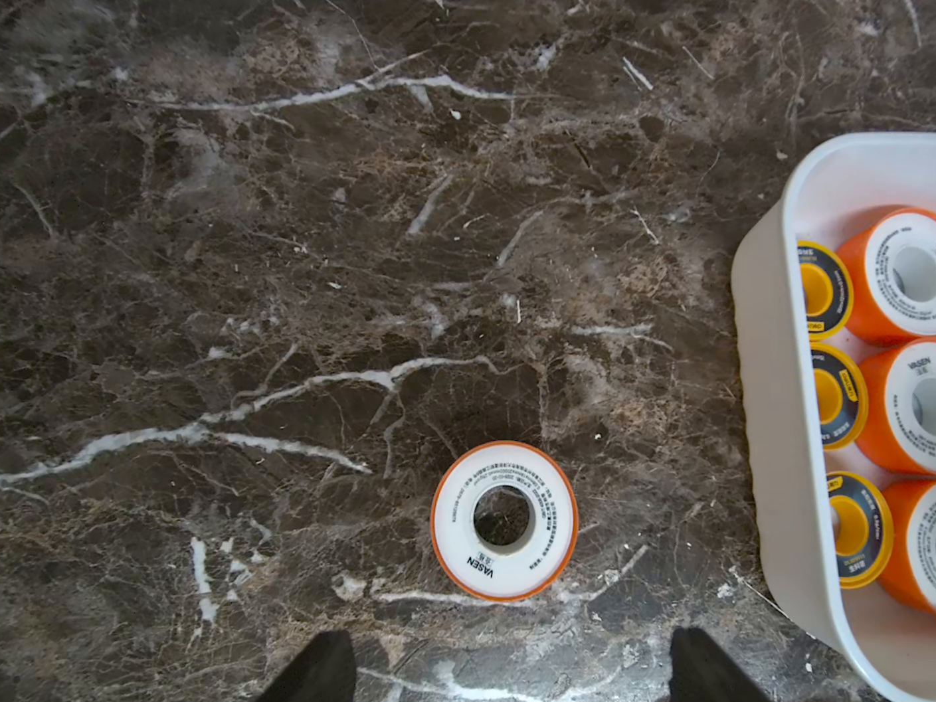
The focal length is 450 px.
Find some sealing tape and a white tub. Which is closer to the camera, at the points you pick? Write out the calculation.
Sealing tape: pixel (909, 258), depth ≈ 25.4 cm
White tub: pixel (914, 643), depth ≈ 22.6 cm
Compare the depths: 22.6 < 25.4
Closer: white tub
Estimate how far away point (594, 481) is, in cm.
24.7
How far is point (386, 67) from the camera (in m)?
0.268
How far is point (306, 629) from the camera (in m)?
0.225
